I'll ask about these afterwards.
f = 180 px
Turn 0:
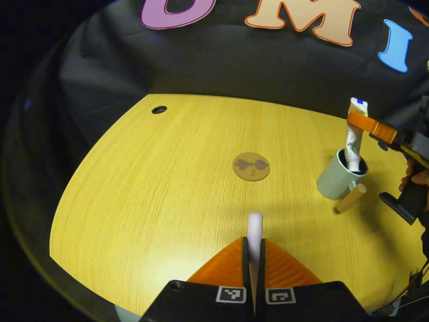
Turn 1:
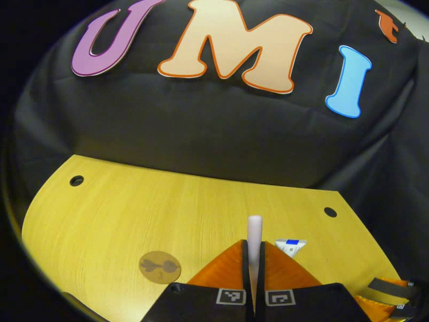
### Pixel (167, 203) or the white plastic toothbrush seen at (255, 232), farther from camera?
pixel (167, 203)

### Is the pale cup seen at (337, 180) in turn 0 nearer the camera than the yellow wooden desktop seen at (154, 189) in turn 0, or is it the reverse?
the pale cup

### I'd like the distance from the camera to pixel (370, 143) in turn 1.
around 49.0 cm

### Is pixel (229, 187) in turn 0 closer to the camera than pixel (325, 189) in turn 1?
yes

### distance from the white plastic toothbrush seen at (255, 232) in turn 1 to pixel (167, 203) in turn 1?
around 36.7 cm

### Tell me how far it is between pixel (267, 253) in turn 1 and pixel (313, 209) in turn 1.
around 50.7 cm

